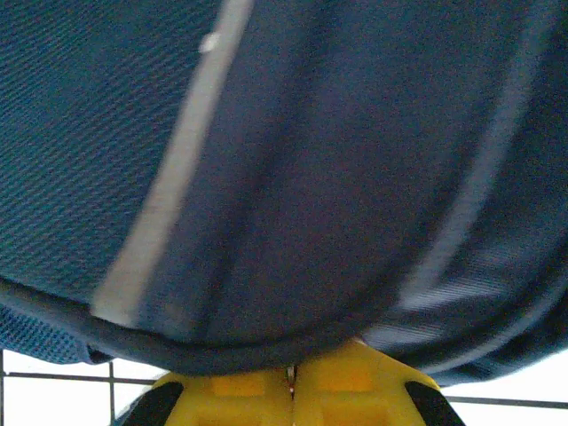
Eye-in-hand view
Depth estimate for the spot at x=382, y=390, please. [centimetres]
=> roughly 6.1 cm
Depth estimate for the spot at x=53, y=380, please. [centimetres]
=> roughly 26.1 cm
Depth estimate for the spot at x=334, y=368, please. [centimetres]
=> roughly 6.9 cm
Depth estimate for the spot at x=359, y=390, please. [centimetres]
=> roughly 6.2 cm
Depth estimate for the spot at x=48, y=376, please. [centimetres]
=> roughly 26.2 cm
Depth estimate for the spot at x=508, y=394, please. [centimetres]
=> roughly 19.2 cm
